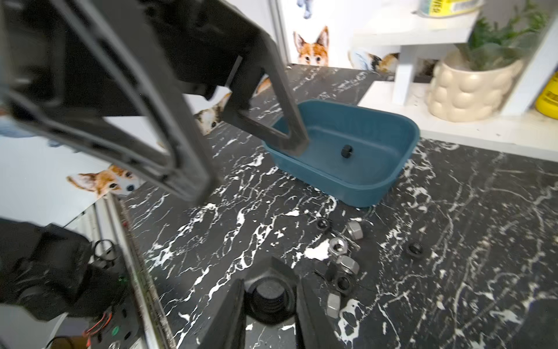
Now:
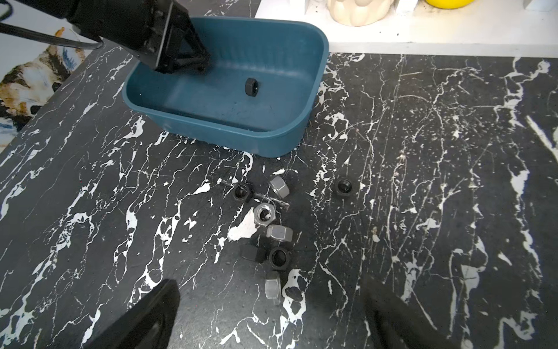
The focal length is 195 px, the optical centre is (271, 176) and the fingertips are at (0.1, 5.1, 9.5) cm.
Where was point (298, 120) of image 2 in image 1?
[382, 183]
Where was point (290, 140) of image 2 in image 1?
[370, 198]
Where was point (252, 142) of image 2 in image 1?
[341, 190]
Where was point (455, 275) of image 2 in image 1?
out of view
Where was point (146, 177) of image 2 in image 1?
[256, 194]
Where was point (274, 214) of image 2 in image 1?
[346, 250]
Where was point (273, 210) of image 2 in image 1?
[346, 246]
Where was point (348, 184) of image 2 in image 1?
[419, 248]
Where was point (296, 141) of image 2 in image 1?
[376, 200]
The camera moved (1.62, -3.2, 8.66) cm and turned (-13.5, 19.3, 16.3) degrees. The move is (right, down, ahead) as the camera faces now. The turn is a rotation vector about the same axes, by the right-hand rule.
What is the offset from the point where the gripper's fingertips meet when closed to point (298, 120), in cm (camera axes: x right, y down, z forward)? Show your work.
Same point in image 1: (382, 183)
Lens distortion: small
With the camera's turn undone = (382, 183) rotated by (13.5, -19.3, -16.3) degrees = (301, 118)
Parallax in x = 301 - 298 = 3 px, too small to triangulate
Depth by eye ≈ 18.8 cm
Right of the camera ≈ 2.7 cm
Down from the camera ≈ -5.1 cm
From the fingertips = (right, down, depth) - fingertips = (2.7, -5.1, 18.8) - (0.1, 5.1, 9.5) = (2.6, -10.2, 9.3) cm
If I closed now, would that point be between the fingertips? no
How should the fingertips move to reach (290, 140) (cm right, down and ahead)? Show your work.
Same point in image 1: (370, 198)
Lens distortion: small
With the camera's turn undone = (370, 198) rotated by (13.5, -19.3, -16.3) degrees = (294, 135)
Parallax in y = 135 - 140 = -5 px, too small to triangulate
Depth by eye ≈ 21.6 cm
Right of the camera ≈ 2.1 cm
Down from the camera ≈ -3.7 cm
From the fingertips = (right, down, depth) - fingertips = (2.1, -3.7, 21.6) - (0.1, 5.1, 9.5) = (2.0, -8.8, 12.1) cm
If I closed now, would that point be between the fingertips? no
